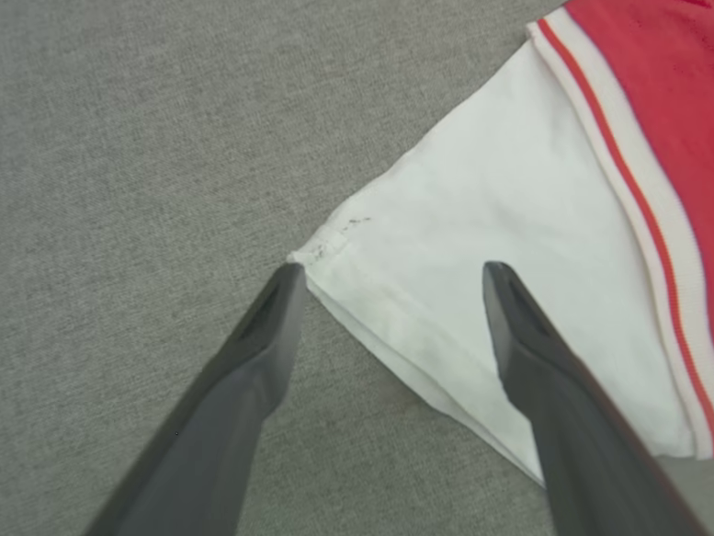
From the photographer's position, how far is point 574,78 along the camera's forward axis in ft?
0.505

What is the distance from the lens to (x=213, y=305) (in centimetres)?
15.6

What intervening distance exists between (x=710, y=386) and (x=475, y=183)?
0.100 m

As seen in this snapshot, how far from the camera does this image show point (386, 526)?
0.147 metres

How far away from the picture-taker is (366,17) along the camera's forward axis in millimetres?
171

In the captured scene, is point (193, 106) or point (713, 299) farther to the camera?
point (193, 106)

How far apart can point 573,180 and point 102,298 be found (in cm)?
16.9

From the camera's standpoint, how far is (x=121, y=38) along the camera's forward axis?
174 millimetres

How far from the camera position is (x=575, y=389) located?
70mm

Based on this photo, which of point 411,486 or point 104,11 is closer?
point 411,486

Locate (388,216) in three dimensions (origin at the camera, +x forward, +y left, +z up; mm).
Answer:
(154, -11, 18)

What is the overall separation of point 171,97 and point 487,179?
12.1 centimetres

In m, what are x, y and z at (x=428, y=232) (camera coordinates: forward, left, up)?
(0.153, -0.025, 0.013)

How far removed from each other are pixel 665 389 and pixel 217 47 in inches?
7.88

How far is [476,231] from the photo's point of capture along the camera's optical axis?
0.500 feet

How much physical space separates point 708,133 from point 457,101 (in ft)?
0.296

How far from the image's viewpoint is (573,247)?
149mm

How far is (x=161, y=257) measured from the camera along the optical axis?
6.24 inches

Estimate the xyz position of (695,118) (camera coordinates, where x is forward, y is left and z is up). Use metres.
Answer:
(0.150, -0.121, 0.054)

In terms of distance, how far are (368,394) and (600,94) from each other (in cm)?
13.3
